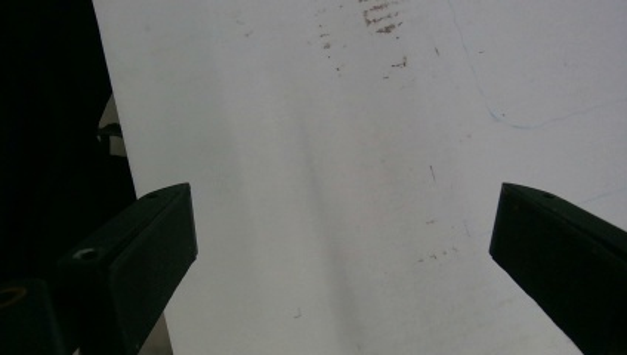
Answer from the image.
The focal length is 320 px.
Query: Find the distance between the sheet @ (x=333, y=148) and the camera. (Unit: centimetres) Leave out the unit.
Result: 26.5
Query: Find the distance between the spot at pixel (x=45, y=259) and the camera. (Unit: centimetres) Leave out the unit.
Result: 35.1
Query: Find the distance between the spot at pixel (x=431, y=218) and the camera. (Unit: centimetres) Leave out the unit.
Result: 26.1
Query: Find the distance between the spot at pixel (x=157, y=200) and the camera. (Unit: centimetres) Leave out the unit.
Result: 8.5
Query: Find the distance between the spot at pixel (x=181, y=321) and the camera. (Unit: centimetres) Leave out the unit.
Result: 24.9
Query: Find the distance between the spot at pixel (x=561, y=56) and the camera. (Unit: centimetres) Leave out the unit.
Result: 27.8
